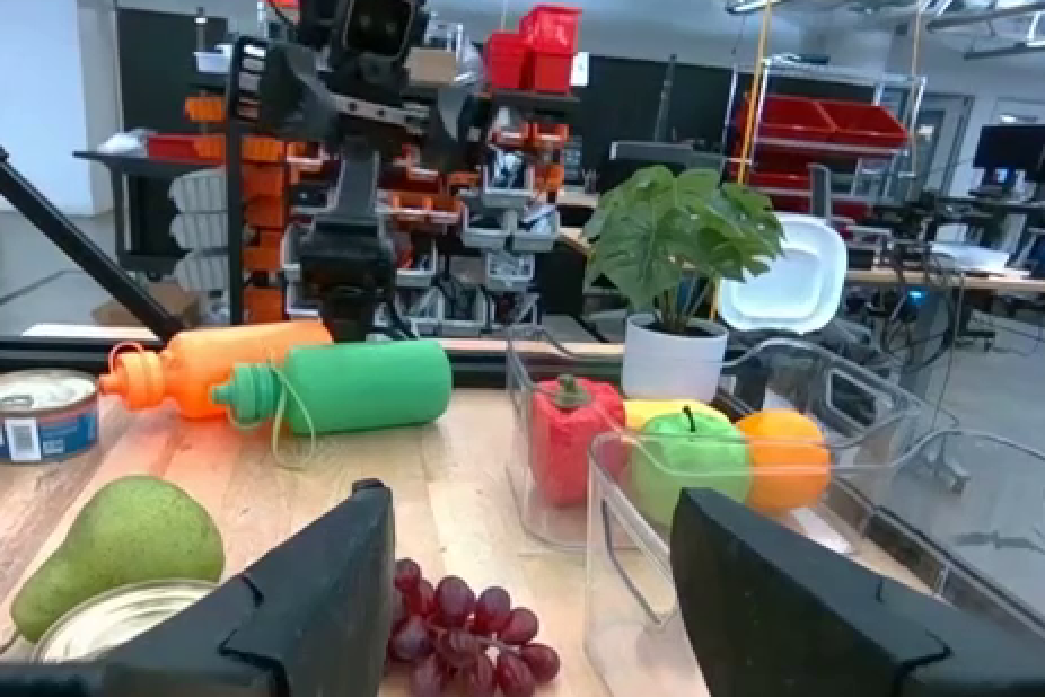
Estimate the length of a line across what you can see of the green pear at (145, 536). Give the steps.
True size ≈ 8.6 cm
Edges: (31, 575), (209, 515)
Apparent size = √((209 − 31)² + (575 − 515)²) = 188 px
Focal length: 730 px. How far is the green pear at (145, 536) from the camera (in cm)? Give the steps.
Depth = focal length × true size / apparent size = 730 × 8.6 / 188 = 33.4 cm
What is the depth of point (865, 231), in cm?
300.0
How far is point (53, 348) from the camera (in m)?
0.708
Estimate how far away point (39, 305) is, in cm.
329.7
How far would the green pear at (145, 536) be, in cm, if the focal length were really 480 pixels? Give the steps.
Depth = focal length × true size / apparent size = 480 × 8.6 / 188 = 22.0 cm
